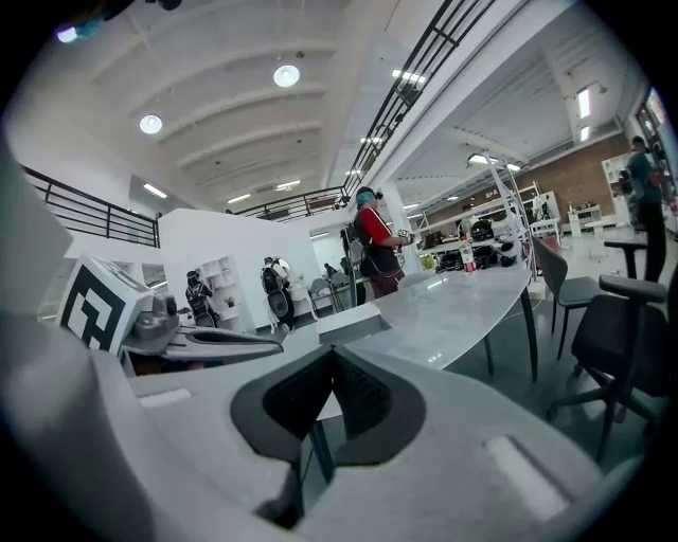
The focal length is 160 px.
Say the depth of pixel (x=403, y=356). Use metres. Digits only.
0.381
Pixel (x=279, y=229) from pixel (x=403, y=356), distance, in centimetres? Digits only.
383.3
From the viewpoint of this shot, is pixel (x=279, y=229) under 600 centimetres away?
Yes.
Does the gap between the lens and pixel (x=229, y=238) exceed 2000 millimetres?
Yes.
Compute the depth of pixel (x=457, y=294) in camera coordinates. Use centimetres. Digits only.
60.7
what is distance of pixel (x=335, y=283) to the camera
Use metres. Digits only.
3.610
